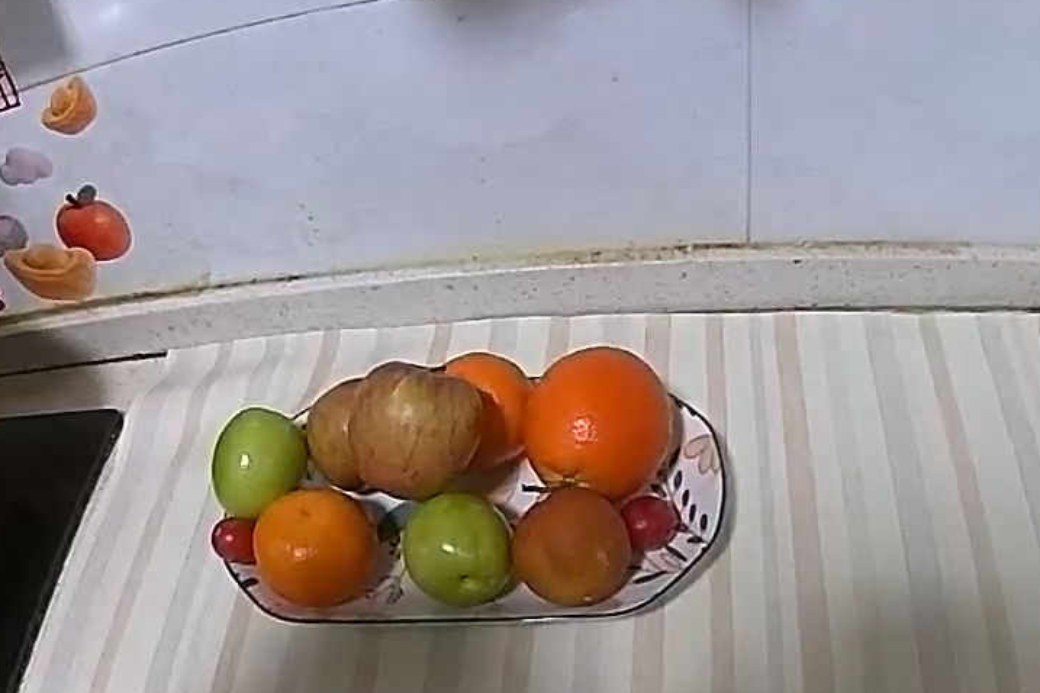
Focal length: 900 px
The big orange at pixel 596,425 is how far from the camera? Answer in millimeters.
It's roughly 429 millimeters from the lens.

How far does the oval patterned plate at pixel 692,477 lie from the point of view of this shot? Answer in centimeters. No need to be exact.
Its depth is about 48 centimeters.

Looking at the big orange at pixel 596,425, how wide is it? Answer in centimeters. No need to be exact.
I'd say 7 centimeters.

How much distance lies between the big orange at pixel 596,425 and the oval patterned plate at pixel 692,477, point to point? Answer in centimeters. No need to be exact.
It comes to 7 centimeters.

